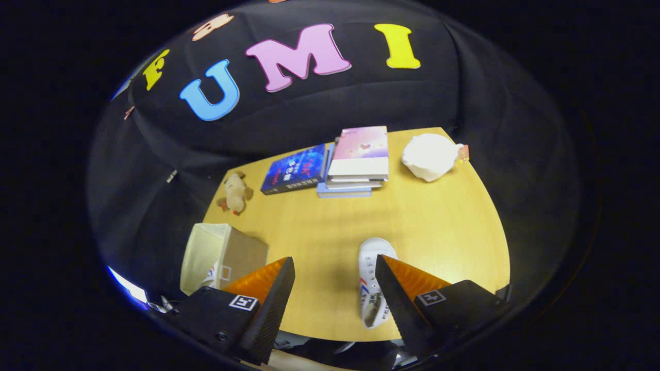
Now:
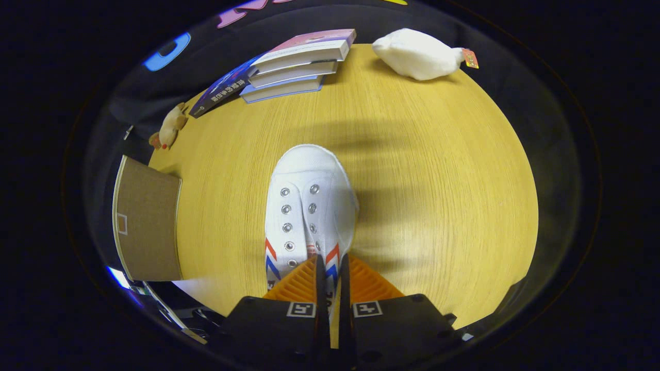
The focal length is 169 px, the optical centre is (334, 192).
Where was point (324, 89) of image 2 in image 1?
[373, 194]
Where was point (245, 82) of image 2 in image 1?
[318, 181]
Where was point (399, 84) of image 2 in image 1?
[417, 186]
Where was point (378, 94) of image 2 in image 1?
[405, 198]
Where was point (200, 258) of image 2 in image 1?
[290, 299]
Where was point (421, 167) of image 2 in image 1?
[428, 240]
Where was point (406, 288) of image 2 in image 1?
hidden
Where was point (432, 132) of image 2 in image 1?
[434, 220]
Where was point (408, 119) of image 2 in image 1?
[422, 214]
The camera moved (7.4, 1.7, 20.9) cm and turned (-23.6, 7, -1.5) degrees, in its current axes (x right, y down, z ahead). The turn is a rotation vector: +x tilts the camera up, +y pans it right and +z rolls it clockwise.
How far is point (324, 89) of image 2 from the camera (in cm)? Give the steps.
In image 1: (373, 194)
Lens distortion: too large to triangulate
Estimated depth ≈ 23.4 cm
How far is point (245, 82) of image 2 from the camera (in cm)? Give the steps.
In image 1: (318, 181)
Lens distortion: too large to triangulate
Estimated depth ≈ 23.9 cm
